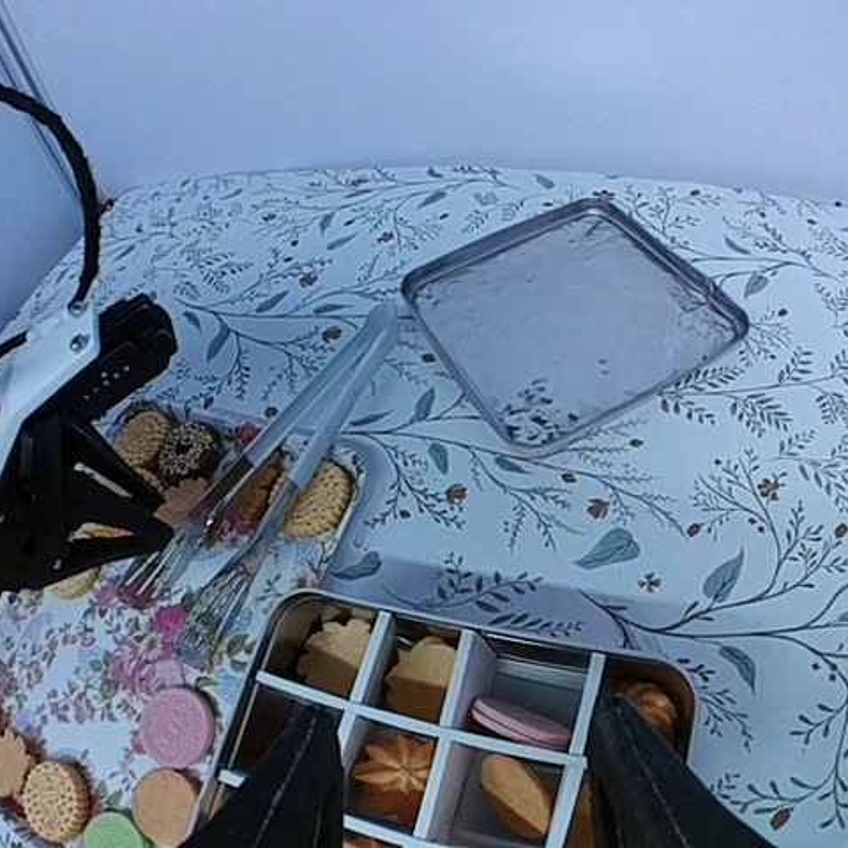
the square metal tray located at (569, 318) left/right of gripper: right
forward reach from fingertips to the square metal tray: 12.5 in
